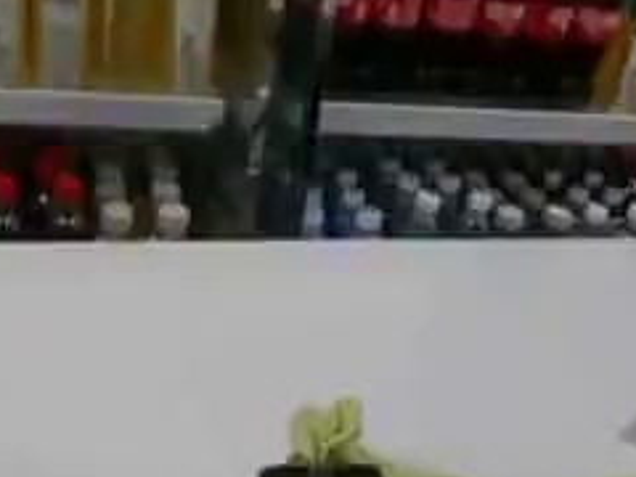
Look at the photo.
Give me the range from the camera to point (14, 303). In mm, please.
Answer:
443 millimeters from the camera.
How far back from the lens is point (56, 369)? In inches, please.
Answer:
I'd say 15.8 inches.
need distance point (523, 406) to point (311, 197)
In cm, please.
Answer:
About 79.4 centimeters.
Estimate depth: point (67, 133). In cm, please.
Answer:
It's 117.3 centimeters away.
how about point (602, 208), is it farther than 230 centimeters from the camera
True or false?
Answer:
False.
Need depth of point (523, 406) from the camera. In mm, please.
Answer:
Estimated at 438 millimeters.
